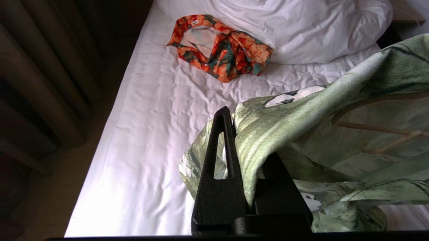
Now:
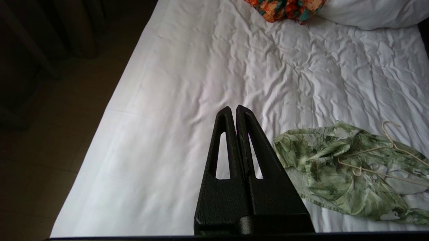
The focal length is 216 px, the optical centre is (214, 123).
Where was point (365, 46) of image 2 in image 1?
[327, 79]
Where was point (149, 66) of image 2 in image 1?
[109, 161]
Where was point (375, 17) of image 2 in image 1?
[327, 51]
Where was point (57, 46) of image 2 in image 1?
[46, 143]
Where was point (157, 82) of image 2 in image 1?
[117, 177]
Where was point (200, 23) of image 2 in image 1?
[157, 103]
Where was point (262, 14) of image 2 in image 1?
[217, 77]
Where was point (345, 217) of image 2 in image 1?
out of view
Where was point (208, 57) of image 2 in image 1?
[167, 136]
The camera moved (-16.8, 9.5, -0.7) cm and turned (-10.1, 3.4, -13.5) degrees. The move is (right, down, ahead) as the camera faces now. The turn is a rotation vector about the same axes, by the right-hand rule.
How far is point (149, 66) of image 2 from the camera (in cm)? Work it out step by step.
Same point in image 1: (109, 161)
Lens distortion: small
Without the rotation = (109, 161) rotated by (10.1, -3.4, 13.5) degrees = (92, 96)
Disparity in x = 92 - 149 = -57 px
Pixels from centre = 92 - 214 = -122 px
Depth = (focal length * move right - pixels from centre * move ahead) / disparity = (216 * (-16.8) - (-122) * (-0.7)) / (-57) = (-3628.8 - 85.4) / (-57) = -3714.2 / (-57) = 65.2 cm
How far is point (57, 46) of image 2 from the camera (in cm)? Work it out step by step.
Same point in image 1: (46, 143)
Lens distortion: small
Without the rotation = (46, 143) rotated by (10.1, -3.4, 13.5) degrees = (26, 61)
Disparity in x = 26 - 57 = -31 px
Pixels from centre = 26 - 214 = -188 px
Depth = (focal length * move right - pixels from centre * move ahead) / disparity = (216 * (-16.8) - (-188) * (-0.7)) / (-31) = (-3628.8 - 131.6) / (-31) = -3760.4 / (-31) = 121.3 cm
